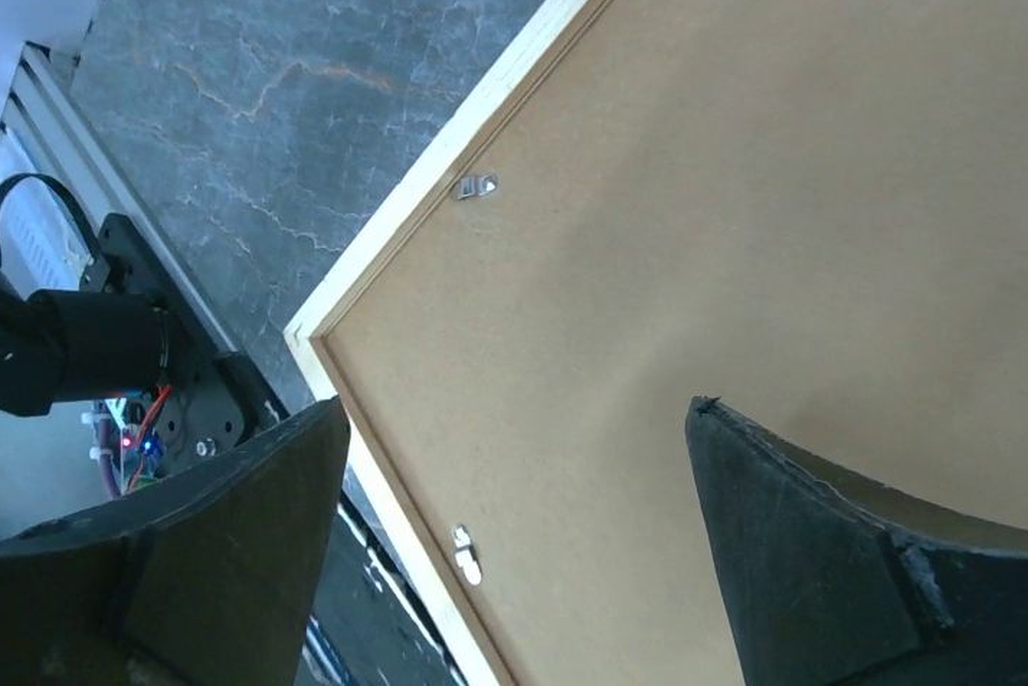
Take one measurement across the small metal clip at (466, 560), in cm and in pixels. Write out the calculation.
Real span ≈ 2.5 cm
Endpoints: (456, 526), (475, 586)
Span in pixels = √((475 − 456)² + (586 − 526)²) = 63 px
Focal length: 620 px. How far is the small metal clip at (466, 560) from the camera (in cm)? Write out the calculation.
Depth = focal length × real span / span in pixels = 620 × 2.5 / 63 = 24.6 cm
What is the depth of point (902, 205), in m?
0.18
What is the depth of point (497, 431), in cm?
24.7
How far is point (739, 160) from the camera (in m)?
0.20
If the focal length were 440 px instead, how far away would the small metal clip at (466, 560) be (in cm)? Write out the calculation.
Depth = focal length × real span / span in pixels = 440 × 2.5 / 63 = 17.5 cm
